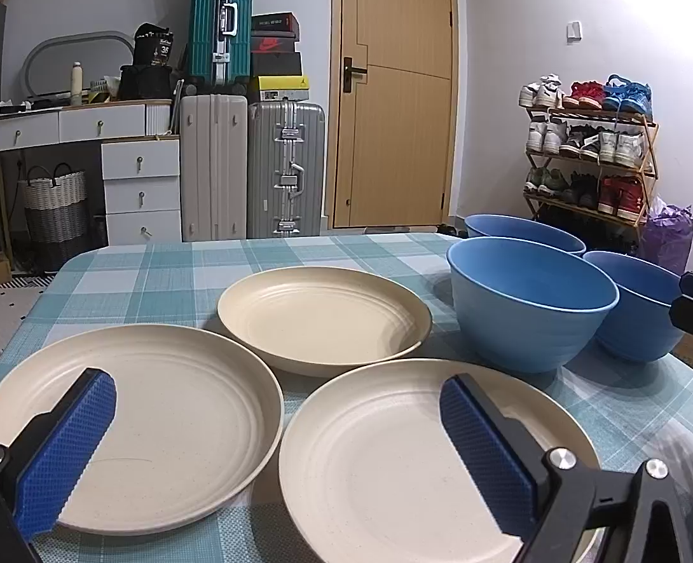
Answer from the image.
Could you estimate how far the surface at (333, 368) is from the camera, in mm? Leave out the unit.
323
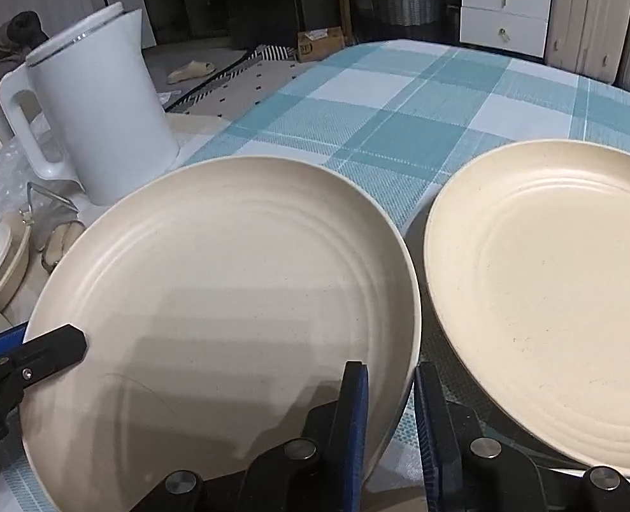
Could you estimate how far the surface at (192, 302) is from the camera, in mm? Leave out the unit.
177
